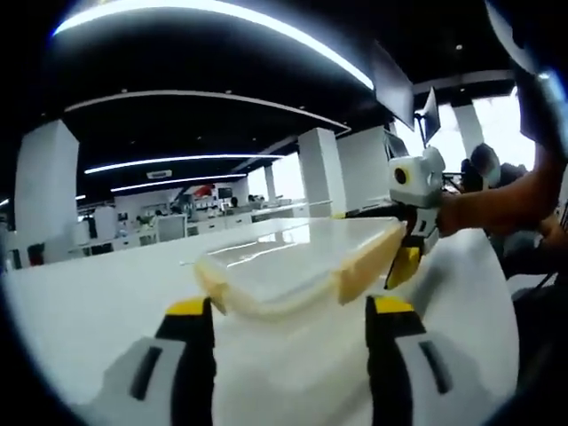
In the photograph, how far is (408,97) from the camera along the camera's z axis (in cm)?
79.6

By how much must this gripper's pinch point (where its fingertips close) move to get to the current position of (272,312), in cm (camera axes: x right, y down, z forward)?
(-0.4, -0.3, -4.6)

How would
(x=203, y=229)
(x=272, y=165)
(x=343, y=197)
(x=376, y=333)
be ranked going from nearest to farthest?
1. (x=376, y=333)
2. (x=203, y=229)
3. (x=343, y=197)
4. (x=272, y=165)

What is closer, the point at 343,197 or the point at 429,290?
the point at 429,290

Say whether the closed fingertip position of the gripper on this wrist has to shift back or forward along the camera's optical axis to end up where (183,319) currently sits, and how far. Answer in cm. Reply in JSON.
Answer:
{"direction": "back", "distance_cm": 5.1}

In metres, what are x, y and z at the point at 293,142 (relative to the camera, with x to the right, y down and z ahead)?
(0.178, -2.055, 5.239)

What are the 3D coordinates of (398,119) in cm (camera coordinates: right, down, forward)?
(58.0, -48.2, 75.5)

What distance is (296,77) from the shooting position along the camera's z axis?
250.6 centimetres

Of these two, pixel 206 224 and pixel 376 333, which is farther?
pixel 206 224

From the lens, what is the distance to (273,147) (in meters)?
5.36

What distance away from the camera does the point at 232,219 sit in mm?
2636

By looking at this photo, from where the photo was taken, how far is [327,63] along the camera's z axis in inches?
86.06

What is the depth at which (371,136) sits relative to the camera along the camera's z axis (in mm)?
4454

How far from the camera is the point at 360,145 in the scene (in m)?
4.73

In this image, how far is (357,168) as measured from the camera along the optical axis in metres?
4.89

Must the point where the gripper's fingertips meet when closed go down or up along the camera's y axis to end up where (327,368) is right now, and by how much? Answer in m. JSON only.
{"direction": "down", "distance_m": 0.060}

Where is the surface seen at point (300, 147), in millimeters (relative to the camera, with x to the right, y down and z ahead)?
(356, -1747, 4849)

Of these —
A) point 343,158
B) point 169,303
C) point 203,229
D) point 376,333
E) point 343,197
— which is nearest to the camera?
point 376,333

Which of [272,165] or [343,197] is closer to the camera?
[343,197]

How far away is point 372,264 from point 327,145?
15.809ft

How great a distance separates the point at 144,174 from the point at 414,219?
21.239ft

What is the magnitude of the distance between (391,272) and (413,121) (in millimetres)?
1205

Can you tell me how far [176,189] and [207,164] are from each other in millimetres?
1540

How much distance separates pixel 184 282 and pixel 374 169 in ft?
16.71

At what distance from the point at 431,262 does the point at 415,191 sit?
117mm

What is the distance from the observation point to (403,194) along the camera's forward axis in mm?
220

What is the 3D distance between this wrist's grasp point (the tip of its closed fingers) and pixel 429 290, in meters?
0.17
